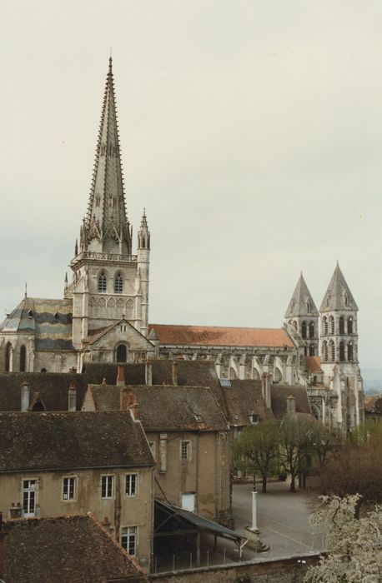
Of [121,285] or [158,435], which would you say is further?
[121,285]

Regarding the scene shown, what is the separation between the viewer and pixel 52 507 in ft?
91.9

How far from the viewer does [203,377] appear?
46.2 meters

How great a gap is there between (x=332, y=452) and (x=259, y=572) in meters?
21.3

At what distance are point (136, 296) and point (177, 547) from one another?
151 feet

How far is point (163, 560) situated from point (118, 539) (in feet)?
10.1

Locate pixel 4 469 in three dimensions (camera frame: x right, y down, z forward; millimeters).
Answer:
(-7691, 7347, 26859)

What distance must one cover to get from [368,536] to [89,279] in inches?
2142

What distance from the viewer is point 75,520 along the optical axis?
73.4ft

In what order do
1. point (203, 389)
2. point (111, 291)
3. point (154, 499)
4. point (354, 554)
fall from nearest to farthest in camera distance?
point (354, 554) < point (154, 499) < point (203, 389) < point (111, 291)

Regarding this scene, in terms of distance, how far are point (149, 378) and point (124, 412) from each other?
1243 centimetres

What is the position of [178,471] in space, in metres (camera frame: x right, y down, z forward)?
(-0.70, 9.76, 35.19)

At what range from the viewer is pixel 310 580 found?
28.3 meters

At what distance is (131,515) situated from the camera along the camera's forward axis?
29219 millimetres

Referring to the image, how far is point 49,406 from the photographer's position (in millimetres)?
40750

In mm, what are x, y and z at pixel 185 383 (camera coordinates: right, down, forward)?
(-377, 6402, 45219)

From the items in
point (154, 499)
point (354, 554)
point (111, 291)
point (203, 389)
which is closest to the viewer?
point (354, 554)

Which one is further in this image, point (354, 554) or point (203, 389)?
point (203, 389)

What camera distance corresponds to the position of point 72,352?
71.7m

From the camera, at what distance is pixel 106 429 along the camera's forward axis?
30469mm

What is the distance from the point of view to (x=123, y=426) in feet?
102

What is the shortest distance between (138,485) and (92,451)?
8.55 feet

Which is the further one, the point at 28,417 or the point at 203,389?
the point at 203,389
